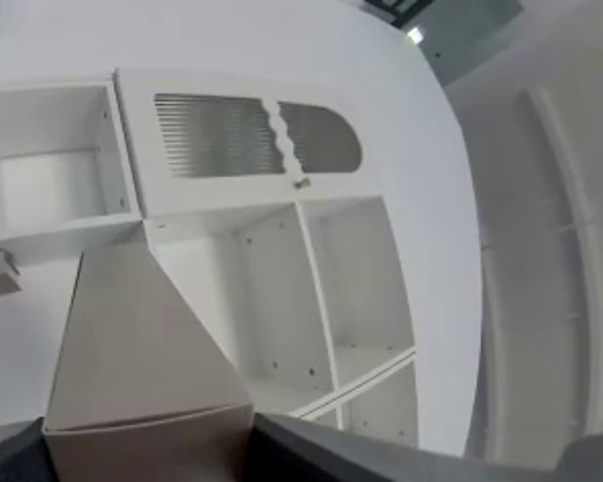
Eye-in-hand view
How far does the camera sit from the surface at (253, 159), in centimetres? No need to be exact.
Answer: Around 61 cm.
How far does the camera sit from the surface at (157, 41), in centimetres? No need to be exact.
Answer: Around 88 cm.
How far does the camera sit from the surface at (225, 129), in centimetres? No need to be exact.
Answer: Around 59 cm.
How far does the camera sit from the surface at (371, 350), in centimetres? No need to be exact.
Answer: Around 87 cm.
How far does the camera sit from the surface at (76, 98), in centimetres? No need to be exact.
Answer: Around 44 cm.
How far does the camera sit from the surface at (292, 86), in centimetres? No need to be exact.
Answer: Around 76 cm.
